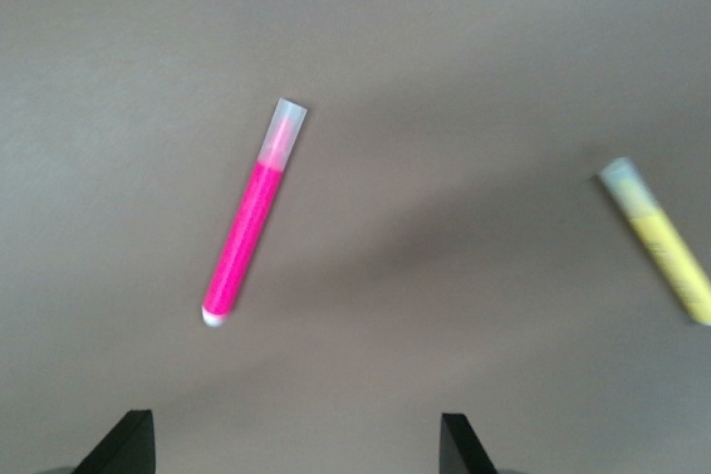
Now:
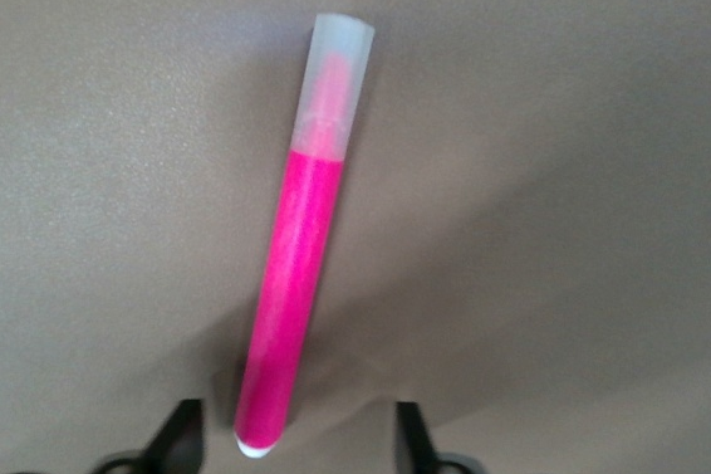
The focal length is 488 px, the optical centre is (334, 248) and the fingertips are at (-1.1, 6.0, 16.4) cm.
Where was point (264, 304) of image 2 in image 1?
[230, 238]
